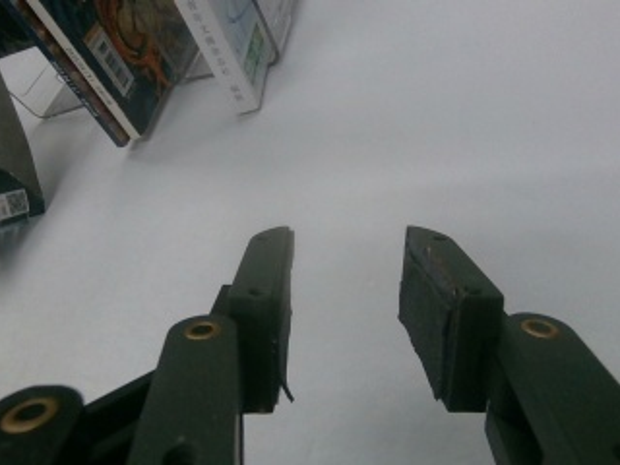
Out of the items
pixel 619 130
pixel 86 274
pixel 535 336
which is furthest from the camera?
pixel 86 274

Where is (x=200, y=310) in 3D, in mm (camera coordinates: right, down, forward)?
(-50, 36, 193)

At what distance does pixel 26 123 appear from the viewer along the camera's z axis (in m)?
0.38

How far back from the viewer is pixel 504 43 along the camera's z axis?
22.0cm

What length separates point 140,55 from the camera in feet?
0.91

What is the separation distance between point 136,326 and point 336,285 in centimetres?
10.0

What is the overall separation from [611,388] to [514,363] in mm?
12

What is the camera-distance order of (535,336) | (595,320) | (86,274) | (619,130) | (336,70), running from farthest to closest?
(336,70)
(86,274)
(619,130)
(595,320)
(535,336)

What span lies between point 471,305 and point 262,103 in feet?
0.73

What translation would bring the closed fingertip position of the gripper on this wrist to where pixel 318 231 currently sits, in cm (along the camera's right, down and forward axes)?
(-0.5, -0.7, 8.3)

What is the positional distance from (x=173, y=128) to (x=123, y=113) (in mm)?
34

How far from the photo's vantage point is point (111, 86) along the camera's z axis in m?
0.25

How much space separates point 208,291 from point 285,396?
65 mm

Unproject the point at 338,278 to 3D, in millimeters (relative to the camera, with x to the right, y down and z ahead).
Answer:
(12, 19, 178)

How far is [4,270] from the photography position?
0.26 metres

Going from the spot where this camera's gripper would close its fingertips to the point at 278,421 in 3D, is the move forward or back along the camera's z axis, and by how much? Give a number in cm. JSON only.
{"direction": "forward", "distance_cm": 4.2}

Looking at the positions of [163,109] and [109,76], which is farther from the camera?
[163,109]

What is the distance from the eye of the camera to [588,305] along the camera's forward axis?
14.0cm

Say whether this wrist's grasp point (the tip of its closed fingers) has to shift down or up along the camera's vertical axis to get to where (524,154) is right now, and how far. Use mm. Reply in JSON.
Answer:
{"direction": "up", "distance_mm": 40}

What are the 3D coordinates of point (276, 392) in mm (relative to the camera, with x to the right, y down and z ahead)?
(-6, 29, 76)

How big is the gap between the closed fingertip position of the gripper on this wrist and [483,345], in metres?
0.05

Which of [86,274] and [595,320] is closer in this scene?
[595,320]

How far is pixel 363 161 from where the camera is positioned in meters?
0.21

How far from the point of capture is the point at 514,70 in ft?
0.68

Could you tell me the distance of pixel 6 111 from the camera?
0.27 metres

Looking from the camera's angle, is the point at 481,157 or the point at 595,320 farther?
the point at 481,157

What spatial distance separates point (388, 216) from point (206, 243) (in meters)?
0.09
